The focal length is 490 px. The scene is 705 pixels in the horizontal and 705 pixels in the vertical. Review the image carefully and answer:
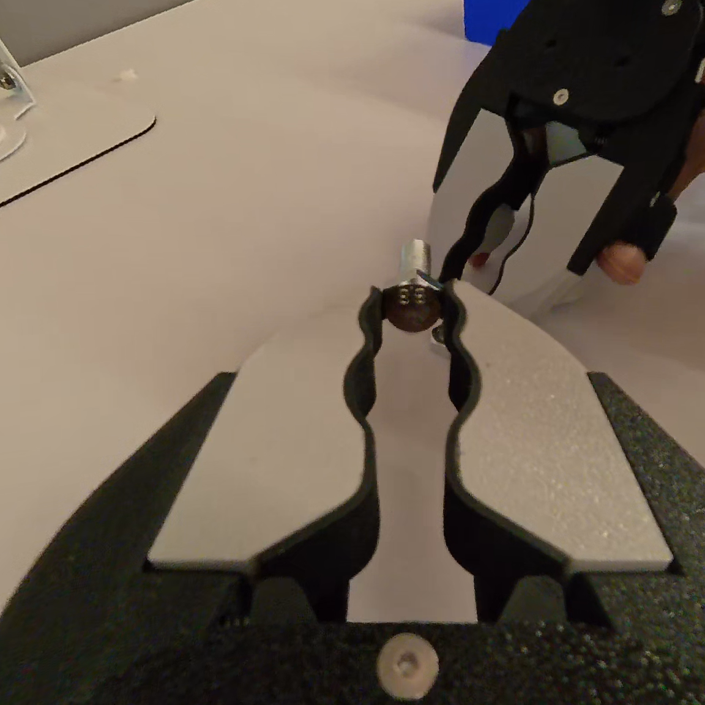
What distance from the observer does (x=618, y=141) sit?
6.28 inches

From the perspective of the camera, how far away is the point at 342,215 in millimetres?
293

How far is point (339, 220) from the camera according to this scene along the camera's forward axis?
0.953 ft

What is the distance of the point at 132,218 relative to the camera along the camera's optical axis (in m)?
0.310

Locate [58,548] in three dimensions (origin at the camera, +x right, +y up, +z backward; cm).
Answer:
(-3.7, -2.5, -7.1)

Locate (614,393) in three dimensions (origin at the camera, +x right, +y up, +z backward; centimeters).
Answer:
(5.0, -0.7, -8.7)

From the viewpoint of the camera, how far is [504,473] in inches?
2.92

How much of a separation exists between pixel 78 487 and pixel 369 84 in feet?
1.186

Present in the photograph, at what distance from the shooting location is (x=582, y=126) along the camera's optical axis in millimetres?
170

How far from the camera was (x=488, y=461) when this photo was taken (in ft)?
0.250

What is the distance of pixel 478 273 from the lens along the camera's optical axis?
25.5 cm

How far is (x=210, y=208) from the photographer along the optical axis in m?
0.310

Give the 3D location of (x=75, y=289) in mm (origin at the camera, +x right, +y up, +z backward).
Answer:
(-139, 34, -274)

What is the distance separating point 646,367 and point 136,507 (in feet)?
0.674
